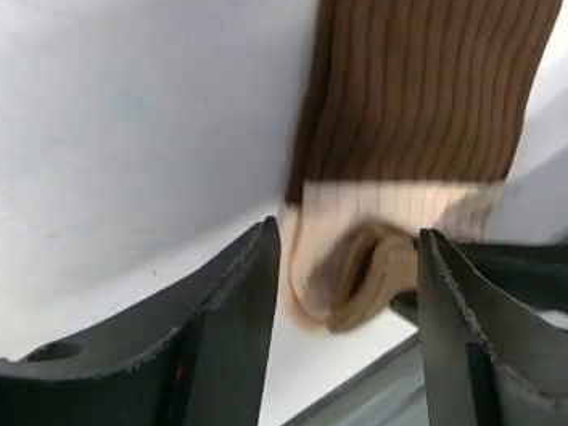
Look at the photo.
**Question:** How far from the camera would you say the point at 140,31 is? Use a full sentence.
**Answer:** The point at 140,31 appears at a camera distance of 14.3 centimetres.

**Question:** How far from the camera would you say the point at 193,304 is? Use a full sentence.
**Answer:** The point at 193,304 appears at a camera distance of 9.8 centimetres.

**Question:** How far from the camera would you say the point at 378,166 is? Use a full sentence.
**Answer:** The point at 378,166 appears at a camera distance of 18.0 centimetres.

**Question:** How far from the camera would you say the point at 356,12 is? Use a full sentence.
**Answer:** The point at 356,12 appears at a camera distance of 15.8 centimetres.

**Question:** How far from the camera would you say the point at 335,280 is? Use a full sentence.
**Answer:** The point at 335,280 appears at a camera distance of 19.4 centimetres.

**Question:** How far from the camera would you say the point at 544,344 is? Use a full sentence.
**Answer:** The point at 544,344 appears at a camera distance of 7.9 centimetres.

